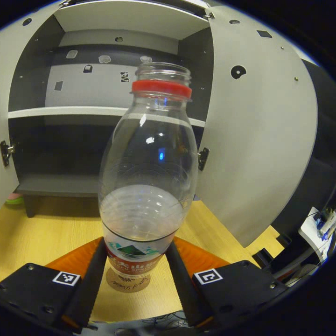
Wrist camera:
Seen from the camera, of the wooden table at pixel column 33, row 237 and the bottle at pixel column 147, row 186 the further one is the wooden table.
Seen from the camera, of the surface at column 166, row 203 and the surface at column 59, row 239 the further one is the surface at column 59, row 239.
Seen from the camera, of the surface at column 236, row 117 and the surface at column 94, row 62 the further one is the surface at column 94, row 62.
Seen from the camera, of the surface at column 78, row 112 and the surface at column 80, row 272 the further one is the surface at column 78, row 112.
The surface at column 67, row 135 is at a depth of 42.7 centimeters.
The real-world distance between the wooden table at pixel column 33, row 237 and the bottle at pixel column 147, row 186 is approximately 37.2 centimeters.
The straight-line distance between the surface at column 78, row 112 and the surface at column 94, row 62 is 36.3 centimeters.
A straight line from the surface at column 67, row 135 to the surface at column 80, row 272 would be 51.5 centimeters long.
